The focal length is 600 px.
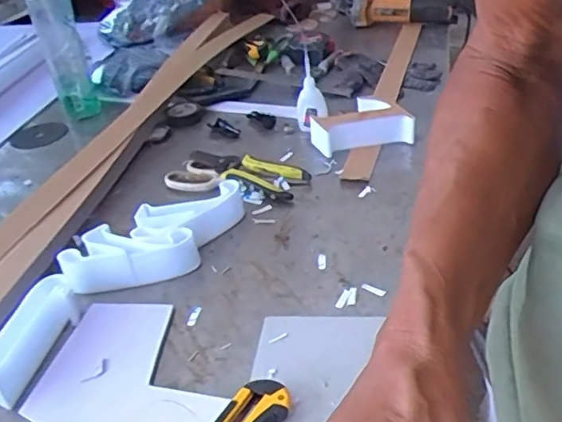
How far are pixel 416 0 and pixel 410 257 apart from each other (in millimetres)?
1113

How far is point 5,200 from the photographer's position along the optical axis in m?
0.854

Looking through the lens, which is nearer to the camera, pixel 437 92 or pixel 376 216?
pixel 376 216

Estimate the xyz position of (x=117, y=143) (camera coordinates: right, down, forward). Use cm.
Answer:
(-22.9, -9.5, 84.8)

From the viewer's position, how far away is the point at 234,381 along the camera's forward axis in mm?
509

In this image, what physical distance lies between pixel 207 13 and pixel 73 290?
89.9 cm

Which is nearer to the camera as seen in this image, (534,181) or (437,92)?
(534,181)

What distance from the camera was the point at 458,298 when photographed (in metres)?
0.264

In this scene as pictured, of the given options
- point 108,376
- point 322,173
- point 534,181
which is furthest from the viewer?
point 322,173

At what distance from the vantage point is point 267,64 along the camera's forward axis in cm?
114.9

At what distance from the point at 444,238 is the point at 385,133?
55.4cm

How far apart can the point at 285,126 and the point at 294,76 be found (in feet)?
0.719

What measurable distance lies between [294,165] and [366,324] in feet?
1.059

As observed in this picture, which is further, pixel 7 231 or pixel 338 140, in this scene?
pixel 338 140

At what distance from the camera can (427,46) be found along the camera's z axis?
3.834 feet

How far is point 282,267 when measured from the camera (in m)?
0.635

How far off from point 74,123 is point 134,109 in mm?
149

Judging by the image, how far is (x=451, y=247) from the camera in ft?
0.918

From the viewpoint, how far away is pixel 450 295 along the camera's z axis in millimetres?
261

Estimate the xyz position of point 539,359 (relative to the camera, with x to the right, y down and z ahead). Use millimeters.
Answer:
(125, 72, 283)

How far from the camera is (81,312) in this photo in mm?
606

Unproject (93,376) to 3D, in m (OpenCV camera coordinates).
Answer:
(-0.163, 0.144, 0.529)

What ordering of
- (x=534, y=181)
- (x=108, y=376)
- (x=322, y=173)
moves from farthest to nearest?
1. (x=322, y=173)
2. (x=108, y=376)
3. (x=534, y=181)
